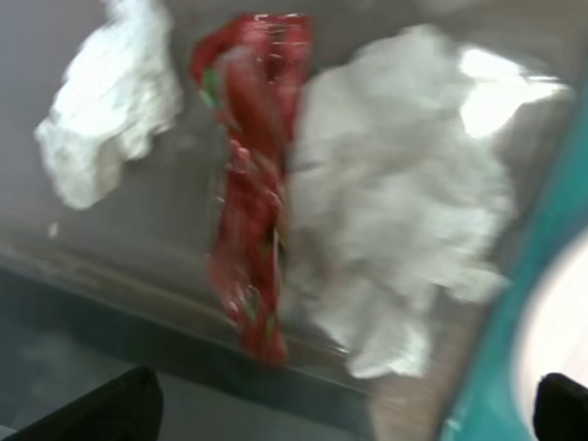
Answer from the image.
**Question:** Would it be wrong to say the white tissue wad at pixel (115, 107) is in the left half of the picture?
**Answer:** no

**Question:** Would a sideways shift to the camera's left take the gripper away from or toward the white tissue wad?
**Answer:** toward

